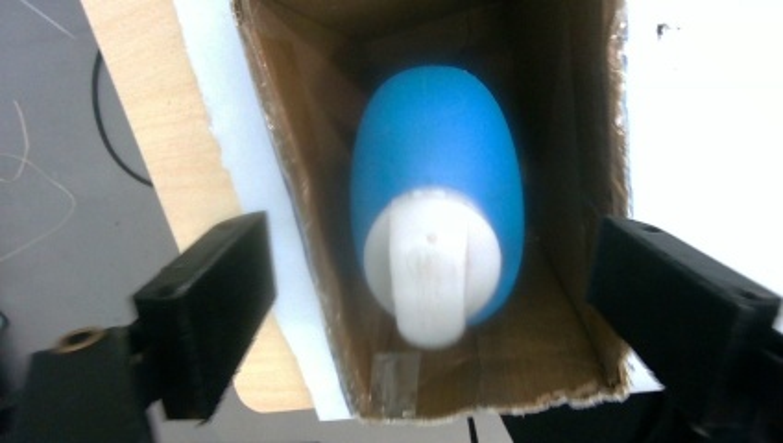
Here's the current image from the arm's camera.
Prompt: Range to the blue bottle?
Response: About 103 millimetres.

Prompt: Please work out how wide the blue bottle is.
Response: About 51 millimetres.

